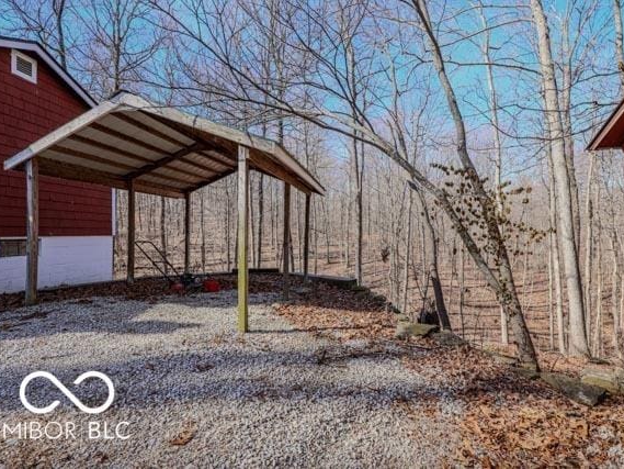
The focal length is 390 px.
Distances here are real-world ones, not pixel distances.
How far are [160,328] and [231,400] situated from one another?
7.76 ft

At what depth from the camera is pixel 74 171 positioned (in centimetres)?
706

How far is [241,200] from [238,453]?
3.09 m

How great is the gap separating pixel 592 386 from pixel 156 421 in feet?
12.0

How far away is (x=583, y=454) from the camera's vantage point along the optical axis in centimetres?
245

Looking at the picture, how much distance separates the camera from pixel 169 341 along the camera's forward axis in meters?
4.57

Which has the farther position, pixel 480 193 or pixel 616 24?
pixel 616 24

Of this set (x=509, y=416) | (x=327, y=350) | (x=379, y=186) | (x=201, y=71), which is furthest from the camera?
(x=379, y=186)

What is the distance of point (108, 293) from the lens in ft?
24.4

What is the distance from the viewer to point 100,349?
4253 millimetres

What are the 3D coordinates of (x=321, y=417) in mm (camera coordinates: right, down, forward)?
(75, 1351, 2886)

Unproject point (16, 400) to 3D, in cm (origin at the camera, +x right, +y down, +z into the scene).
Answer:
(-231, 130, 312)

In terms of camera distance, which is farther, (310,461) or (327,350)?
(327,350)

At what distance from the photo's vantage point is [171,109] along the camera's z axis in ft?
16.0

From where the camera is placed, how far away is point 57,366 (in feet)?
12.5

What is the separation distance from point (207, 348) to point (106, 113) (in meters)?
3.36

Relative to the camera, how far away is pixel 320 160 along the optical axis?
23.9 m

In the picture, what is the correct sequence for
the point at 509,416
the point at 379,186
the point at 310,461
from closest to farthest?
the point at 310,461, the point at 509,416, the point at 379,186

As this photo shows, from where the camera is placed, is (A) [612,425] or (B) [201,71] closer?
(A) [612,425]

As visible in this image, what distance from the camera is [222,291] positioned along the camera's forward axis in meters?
7.99

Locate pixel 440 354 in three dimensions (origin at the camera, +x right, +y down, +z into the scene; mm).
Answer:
(1444, 1343, 4364)

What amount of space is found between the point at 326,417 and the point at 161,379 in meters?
1.55

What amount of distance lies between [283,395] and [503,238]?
277cm
